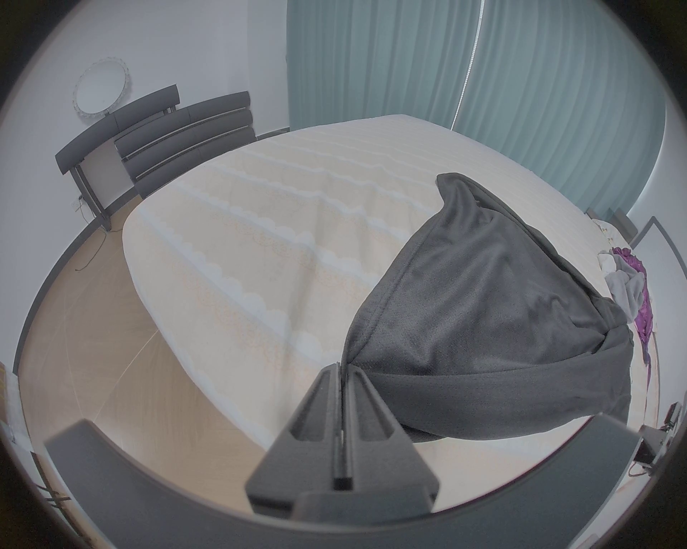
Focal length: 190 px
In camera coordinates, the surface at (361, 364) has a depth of 11 cm.
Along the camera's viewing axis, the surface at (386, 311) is 14 cm out.
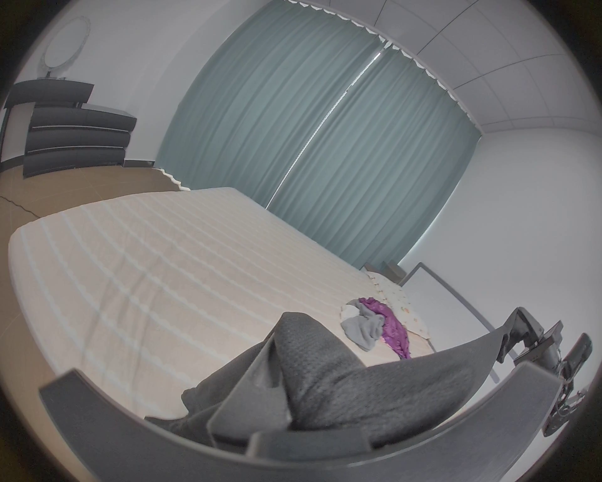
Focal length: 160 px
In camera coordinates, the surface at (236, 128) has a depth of 143 cm.
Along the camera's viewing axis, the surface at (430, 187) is 152 cm out.
